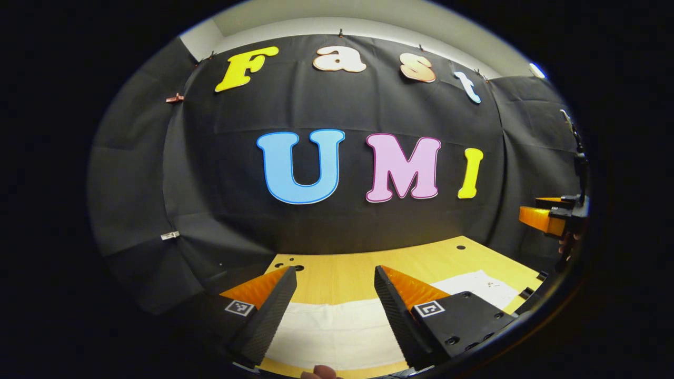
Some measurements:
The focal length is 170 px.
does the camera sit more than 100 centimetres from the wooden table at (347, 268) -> nope
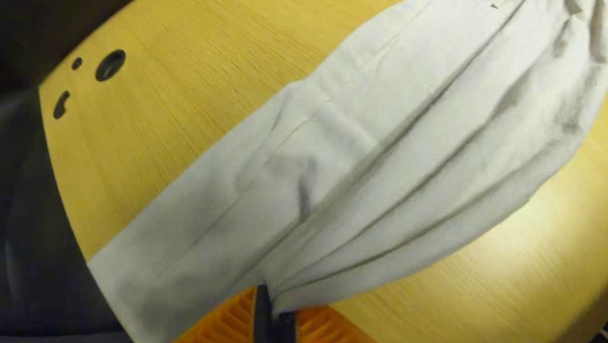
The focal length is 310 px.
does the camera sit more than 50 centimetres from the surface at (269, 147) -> nope
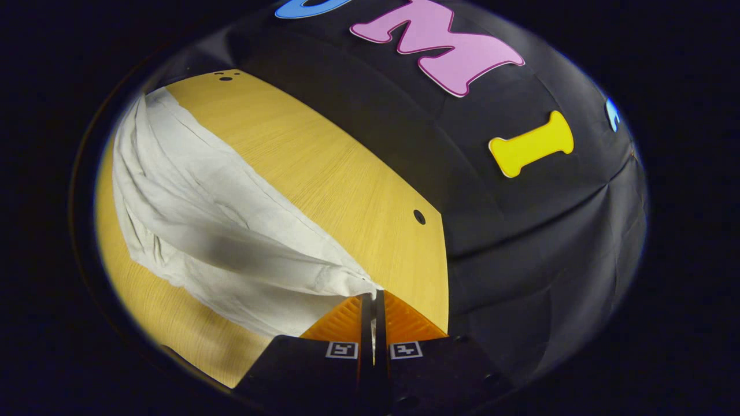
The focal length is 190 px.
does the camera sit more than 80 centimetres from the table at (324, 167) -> nope
